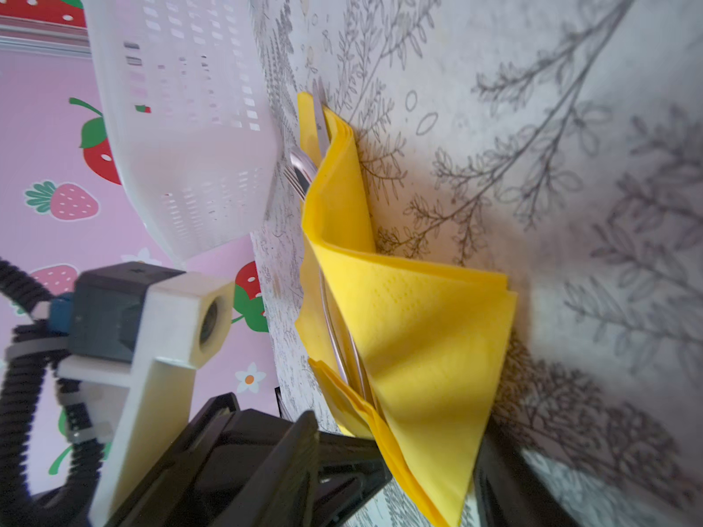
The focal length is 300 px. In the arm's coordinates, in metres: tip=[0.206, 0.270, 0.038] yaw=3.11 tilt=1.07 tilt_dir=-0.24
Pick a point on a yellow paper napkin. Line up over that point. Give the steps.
Yellow paper napkin: at (427, 315)
Spot straight below the gripper: (421, 414)
Error right in the picture ~ 0.004 m
Error up in the picture ~ 0.036 m
Picture right, in the arm's axes = (cos(yaw), sin(yaw)) = (cos(3.11), sin(3.11)) = (-1.000, 0.032)
Picture up, in the arm's axes = (-sin(yaw), cos(yaw)) = (-0.032, -1.000)
Move = error right * picture right + error up * picture up = 0.004 * (-1.000, 0.032) + 0.036 * (-0.032, -1.000) = (-0.005, -0.036) m
Goal = tip + move = (0.206, 0.270) + (-0.005, -0.036) = (0.201, 0.234) m
Distance to move = sqrt((-0.005)**2 + (-0.036)**2) = 0.036 m
Lined up already (within 0.02 m)? 0.036 >= 0.02, so no
